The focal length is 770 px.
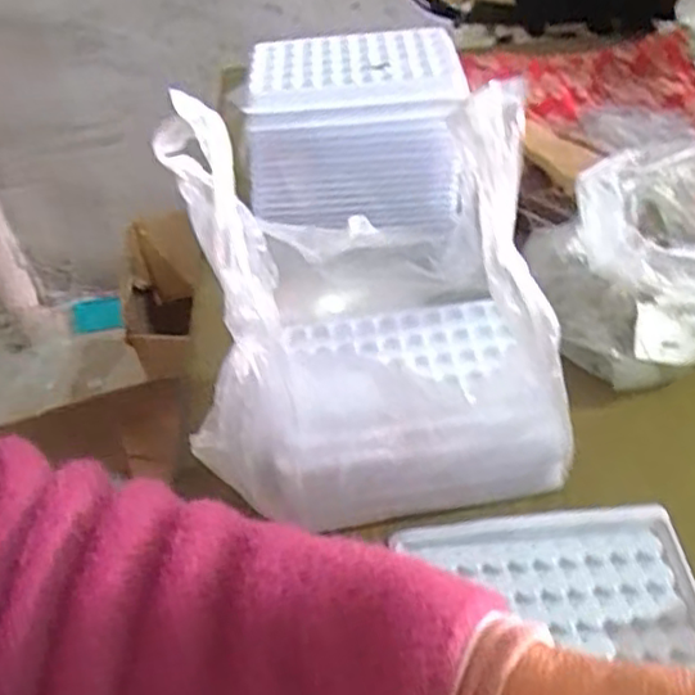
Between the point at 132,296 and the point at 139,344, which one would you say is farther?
the point at 132,296

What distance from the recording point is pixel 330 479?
338 mm

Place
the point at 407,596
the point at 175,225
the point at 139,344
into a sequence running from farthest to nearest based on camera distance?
the point at 175,225 > the point at 139,344 > the point at 407,596

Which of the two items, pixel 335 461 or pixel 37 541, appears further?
pixel 335 461

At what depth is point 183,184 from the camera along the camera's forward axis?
0.299 metres

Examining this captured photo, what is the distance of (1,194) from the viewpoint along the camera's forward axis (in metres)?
1.505

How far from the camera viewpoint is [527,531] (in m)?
0.349

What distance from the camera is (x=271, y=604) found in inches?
9.32

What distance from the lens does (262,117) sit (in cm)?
44.6

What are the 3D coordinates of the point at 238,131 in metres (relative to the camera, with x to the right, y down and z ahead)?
(-0.073, -0.145, 0.536)

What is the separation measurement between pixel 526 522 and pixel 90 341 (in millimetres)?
1357

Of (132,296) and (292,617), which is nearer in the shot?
(292,617)

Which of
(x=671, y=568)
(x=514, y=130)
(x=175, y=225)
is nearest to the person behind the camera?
(x=514, y=130)

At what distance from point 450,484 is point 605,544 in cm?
7.6

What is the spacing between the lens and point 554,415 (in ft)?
1.048

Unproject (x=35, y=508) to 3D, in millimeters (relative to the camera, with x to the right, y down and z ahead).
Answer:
(-113, 59, 279)

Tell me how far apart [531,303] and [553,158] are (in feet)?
0.841

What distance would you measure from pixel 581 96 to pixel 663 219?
22.5 cm

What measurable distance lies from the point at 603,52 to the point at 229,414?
1.688 ft

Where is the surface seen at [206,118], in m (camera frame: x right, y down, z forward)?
(-0.044, -0.071, 0.249)

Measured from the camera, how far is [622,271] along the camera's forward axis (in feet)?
1.237

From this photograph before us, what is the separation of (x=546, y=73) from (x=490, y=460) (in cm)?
44.4

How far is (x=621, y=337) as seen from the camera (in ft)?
1.314
